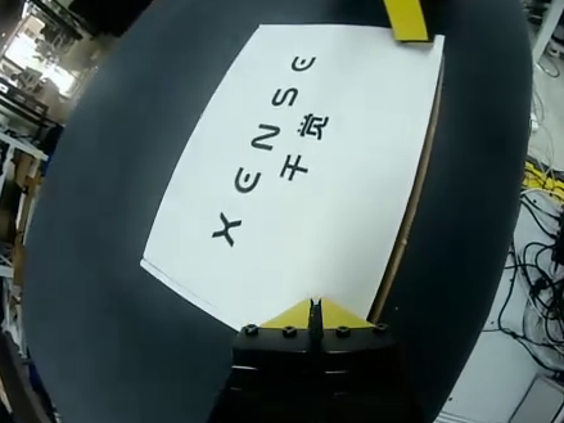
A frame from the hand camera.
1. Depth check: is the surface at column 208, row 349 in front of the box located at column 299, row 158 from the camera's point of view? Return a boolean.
false
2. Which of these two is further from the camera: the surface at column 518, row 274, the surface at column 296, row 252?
surface at column 518, row 274
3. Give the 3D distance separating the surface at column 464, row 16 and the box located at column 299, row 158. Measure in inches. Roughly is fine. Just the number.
9
